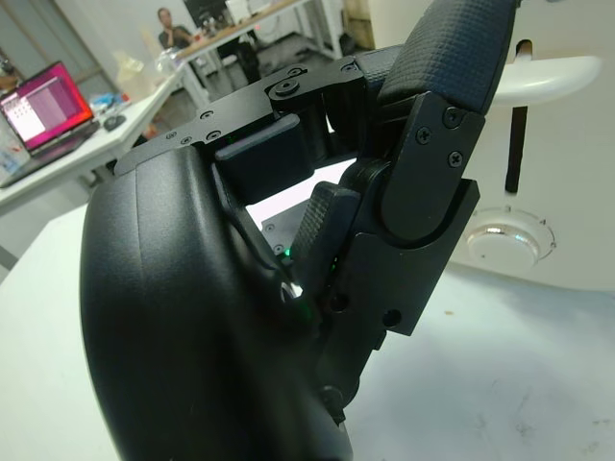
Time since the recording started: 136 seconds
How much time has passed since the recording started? 136 seconds have passed since the recording started.
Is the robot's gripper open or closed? It looks partly closed.
How far is the spot at pixel (55, 18) from me, looking through this camera? [cm] Format: JSON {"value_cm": 253.0}
With the lever near (548, 72) as zero, what's the depth of the laptop near (43, 107)? [cm] Format: JSON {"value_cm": 89.9}
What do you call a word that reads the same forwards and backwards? A palindrome
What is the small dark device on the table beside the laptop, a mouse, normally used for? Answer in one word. Pointing
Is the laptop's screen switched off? No, the laptop's screen is lit up.
